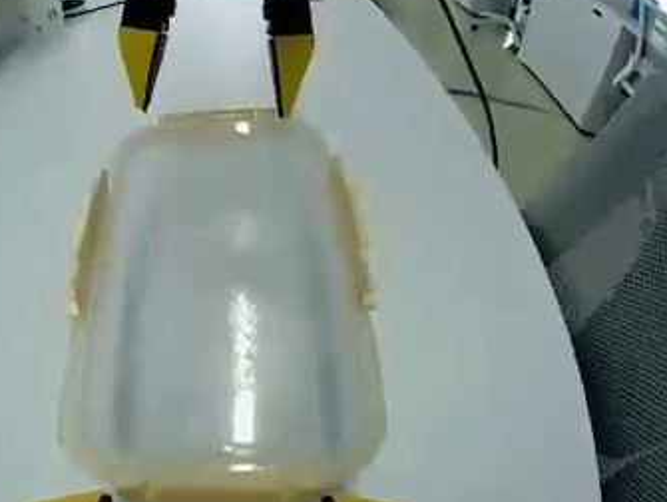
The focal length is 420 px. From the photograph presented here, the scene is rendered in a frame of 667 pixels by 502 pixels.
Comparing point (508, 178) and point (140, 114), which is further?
point (508, 178)

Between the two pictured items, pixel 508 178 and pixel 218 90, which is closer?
pixel 218 90

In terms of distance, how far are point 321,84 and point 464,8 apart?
11.808ft

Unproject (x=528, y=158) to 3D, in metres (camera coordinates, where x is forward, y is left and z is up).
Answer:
(1.909, -0.993, 0.470)

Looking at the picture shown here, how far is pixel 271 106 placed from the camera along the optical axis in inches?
13.58

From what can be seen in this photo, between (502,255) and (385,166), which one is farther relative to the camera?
(385,166)

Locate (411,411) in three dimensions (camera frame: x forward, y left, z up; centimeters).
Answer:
(20.3, -4.3, -7.9)

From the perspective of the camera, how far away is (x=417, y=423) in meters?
0.199

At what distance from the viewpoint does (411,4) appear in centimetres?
302.9

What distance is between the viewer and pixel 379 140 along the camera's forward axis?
0.336 m

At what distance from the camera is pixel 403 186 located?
1.001 feet

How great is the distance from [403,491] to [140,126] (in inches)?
12.55

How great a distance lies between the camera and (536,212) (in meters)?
0.307

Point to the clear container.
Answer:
(222, 309)

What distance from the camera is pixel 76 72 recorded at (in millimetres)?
365

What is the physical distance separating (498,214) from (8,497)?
36.2 centimetres

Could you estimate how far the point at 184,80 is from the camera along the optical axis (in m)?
0.361

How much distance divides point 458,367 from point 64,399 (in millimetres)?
211
